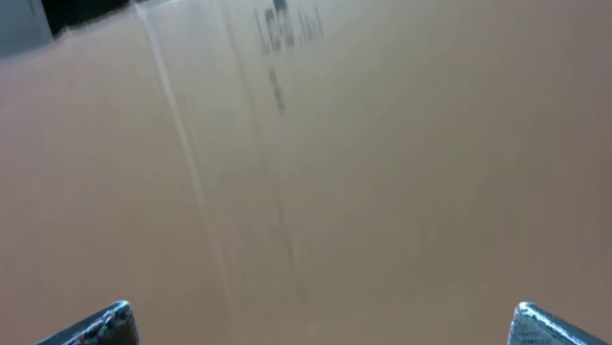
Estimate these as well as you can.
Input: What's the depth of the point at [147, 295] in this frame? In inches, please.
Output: 30.6
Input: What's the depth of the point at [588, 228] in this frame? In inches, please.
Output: 23.8
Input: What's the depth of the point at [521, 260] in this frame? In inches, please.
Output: 24.9
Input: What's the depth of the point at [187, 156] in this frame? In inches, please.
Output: 28.1
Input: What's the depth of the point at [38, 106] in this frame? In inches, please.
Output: 29.8
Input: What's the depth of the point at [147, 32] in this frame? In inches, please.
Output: 27.3
